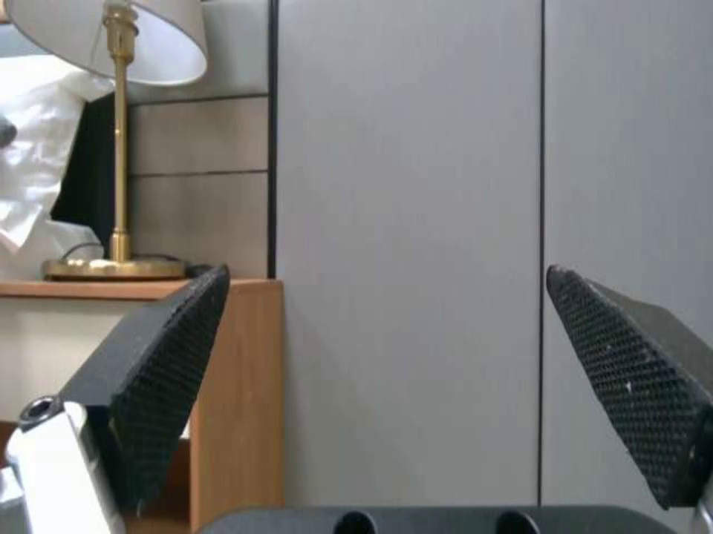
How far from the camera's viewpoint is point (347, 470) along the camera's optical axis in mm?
758

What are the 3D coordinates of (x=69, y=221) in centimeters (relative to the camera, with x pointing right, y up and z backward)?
(-61.1, 7.1, -75.9)

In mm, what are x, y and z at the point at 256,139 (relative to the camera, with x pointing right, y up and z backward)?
(-216, 204, -773)

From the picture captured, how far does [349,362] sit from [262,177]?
1.139 feet

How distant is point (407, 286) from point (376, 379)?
0.156 metres

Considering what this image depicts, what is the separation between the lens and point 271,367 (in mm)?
720

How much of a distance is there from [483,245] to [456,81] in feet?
0.768

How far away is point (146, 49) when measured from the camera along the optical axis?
2.386 ft

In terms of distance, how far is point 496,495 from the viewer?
691 mm

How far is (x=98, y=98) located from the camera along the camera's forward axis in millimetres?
777

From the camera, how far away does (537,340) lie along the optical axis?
0.658m

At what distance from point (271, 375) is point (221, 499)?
0.204 meters

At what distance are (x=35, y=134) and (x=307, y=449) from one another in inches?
27.14

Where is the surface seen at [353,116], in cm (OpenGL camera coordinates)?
(-0.9, 22.5, -72.0)

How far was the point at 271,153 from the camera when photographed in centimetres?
76.7

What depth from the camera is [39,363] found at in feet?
1.645

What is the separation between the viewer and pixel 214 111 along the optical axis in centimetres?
79.1

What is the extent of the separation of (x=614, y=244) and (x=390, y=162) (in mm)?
409
